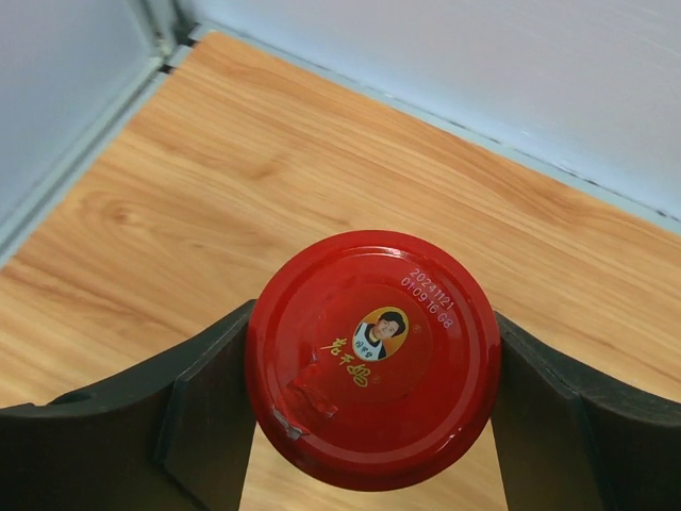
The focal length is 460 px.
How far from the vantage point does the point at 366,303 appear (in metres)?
0.113

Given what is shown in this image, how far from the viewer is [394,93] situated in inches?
13.33

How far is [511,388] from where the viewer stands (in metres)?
0.110

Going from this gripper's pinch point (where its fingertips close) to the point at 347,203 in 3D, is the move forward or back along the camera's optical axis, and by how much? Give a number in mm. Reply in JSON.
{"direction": "forward", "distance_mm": 137}

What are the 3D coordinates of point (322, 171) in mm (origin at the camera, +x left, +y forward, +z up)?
(10, 294, 53)

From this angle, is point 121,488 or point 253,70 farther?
point 253,70

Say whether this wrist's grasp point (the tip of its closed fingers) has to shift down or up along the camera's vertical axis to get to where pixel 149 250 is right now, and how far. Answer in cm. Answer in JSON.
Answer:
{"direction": "up", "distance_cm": 2.3}

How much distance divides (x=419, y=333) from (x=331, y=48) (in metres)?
0.278

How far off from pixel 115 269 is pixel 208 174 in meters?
0.078

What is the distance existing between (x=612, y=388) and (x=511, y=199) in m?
0.225

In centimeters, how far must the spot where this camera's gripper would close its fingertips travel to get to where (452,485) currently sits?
13.1

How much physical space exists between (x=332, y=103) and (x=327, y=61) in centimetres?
5.1

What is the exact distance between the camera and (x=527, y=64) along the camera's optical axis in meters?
0.262

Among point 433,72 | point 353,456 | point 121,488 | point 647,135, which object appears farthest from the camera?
point 433,72

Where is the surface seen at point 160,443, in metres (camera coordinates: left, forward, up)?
(0.030, 0.078, -0.031)

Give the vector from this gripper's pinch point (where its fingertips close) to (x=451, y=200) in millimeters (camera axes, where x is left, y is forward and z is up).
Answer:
(-60, 139, 55)

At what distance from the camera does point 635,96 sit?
0.800 ft

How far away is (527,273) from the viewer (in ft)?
0.886

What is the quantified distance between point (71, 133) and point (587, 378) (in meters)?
0.376

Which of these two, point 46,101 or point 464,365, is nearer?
point 464,365

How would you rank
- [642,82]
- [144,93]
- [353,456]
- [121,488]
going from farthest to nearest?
[144,93], [642,82], [353,456], [121,488]

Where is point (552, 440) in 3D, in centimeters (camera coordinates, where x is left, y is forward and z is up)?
(-4.1, 8.4, -3.5)

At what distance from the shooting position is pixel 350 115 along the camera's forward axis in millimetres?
311

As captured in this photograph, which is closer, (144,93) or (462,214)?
(462,214)

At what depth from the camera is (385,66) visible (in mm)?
322

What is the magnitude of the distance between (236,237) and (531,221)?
18.2 cm

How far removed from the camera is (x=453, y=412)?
104 mm
